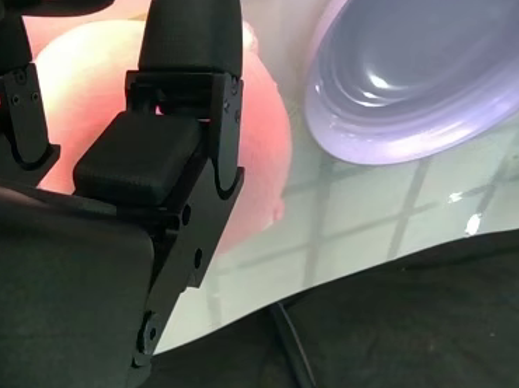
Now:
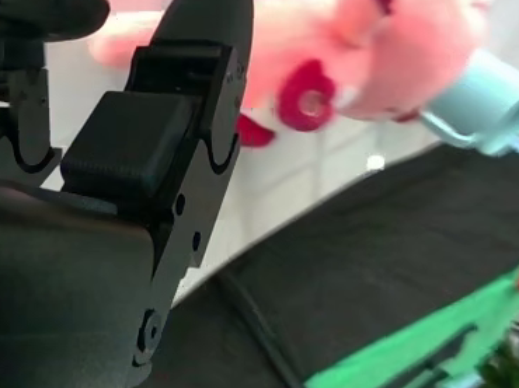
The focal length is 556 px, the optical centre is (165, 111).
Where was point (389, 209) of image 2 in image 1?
[471, 275]
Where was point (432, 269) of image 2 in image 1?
[509, 354]
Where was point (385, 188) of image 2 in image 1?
[471, 252]
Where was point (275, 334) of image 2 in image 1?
[317, 380]
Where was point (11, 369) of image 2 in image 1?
on the gripper
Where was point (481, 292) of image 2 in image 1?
out of view
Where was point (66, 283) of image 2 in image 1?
on the gripper
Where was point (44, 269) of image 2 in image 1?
on the gripper
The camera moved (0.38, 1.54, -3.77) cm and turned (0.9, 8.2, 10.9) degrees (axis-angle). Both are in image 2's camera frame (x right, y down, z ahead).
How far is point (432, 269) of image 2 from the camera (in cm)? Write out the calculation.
In image 1: (509, 354)
Lens distortion: too large to triangulate
Depth ≈ 83.0 cm
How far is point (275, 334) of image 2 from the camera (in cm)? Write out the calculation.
In image 1: (317, 380)
Lens distortion: small
With the camera's turn undone = (317, 380) rotated by (-0.9, -8.2, -10.9) degrees = (282, 356)
Parallax in y = 356 - 334 = 22 px
Pixels from centre = 356 - 111 = 245 px
Depth = (focal length × move down - pixels from centre × move ahead) / parallax = (556 × 1.54 - 245 × (-3.77)) / 22 = (856.24 - (-923.65)) / 22 = 1779.89 / 22 = 80.9 cm
